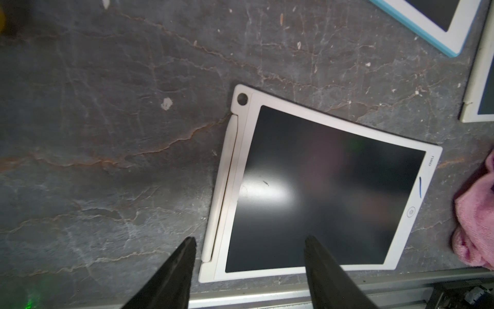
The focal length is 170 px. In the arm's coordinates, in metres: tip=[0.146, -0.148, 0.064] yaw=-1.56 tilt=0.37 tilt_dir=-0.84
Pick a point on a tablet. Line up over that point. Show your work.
Tablet: at (321, 176)
Where the gripper would land: (230, 200)
Gap right in the image ≈ 0.088 m
Gap up in the image ≈ 0.011 m
Image right, in the arm's axes = (cos(yaw), sin(yaw)) = (cos(-1.56), sin(-1.56)) = (0.011, -1.000)
Image up, in the arm's axes = (-sin(yaw), cos(yaw)) = (1.000, 0.011)
Move = gap right · image right + gap up · image up = 0.088 · (0.011, -1.000) + 0.011 · (1.000, 0.011) = (0.012, -0.088) m
New position = tip + move = (0.146, -0.148) + (0.012, -0.088) = (0.158, -0.236) m
Length of the move = √(0.012² + (-0.088)²) = 0.089 m
Lined up before the move (within 0.02 m)? 0.089 ≥ 0.02, so no
